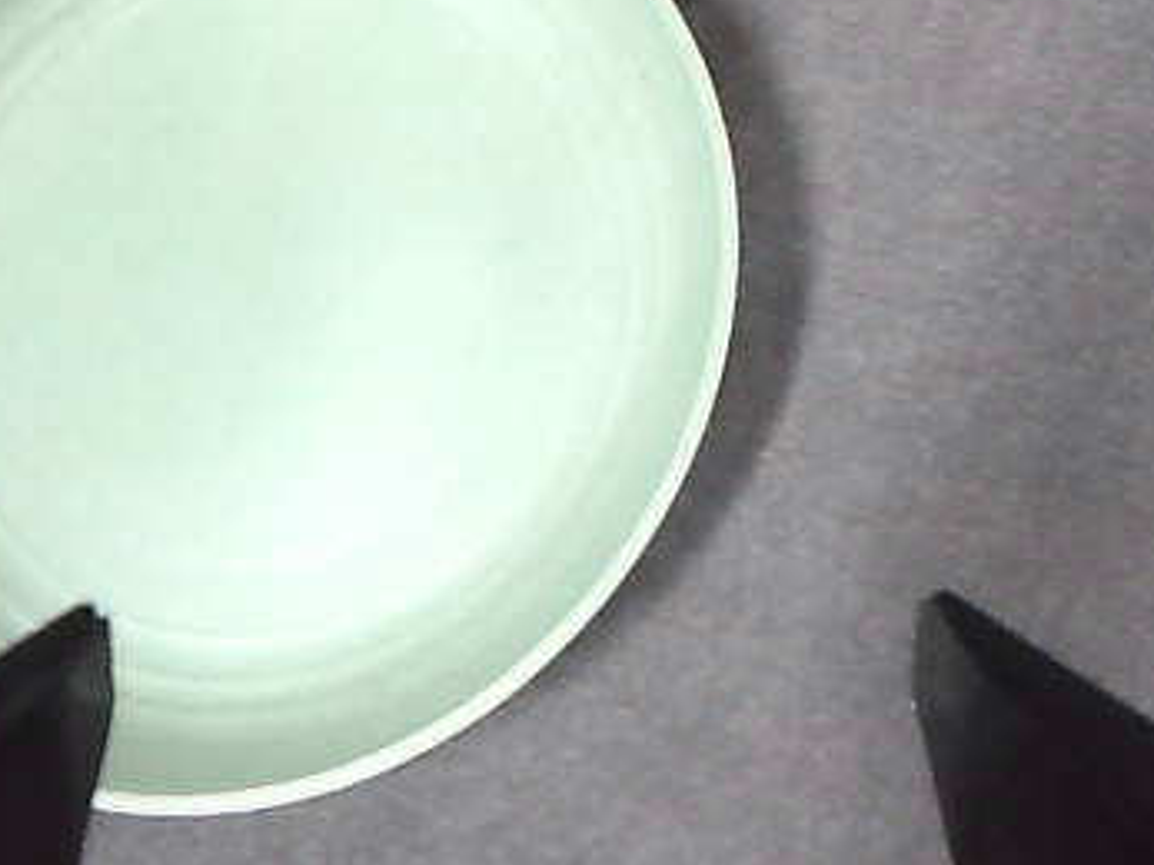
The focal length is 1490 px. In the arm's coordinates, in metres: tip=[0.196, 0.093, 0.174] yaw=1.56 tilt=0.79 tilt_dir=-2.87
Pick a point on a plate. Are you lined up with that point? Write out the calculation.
Plate: at (257, 297)
Going straight down, the gripper lands at: (742, 781)
Error right in the image ≈ -0.093 m
Error up in the image ≈ 0.094 m
Image right, in the arm's axes = (cos(yaw), sin(yaw)) = (cos(1.56), sin(1.56)) = (0.011, 1.000)
Image up, in the arm's axes = (-sin(yaw), cos(yaw)) = (-1.000, 0.011)
Move = error right * image right + error up * image up = -0.093 * (0.011, 1.000) + 0.094 * (-1.000, 0.011) = (-0.095, -0.092) m
New position = tip + move = (0.196, 0.093) + (-0.095, -0.092) = (0.101, 0.001) m
Length of the move = sqrt((-0.095)^2 + (-0.092)^2) = 0.132 m
Lined up (within 0.02 m)? 0.132 >= 0.02, so no
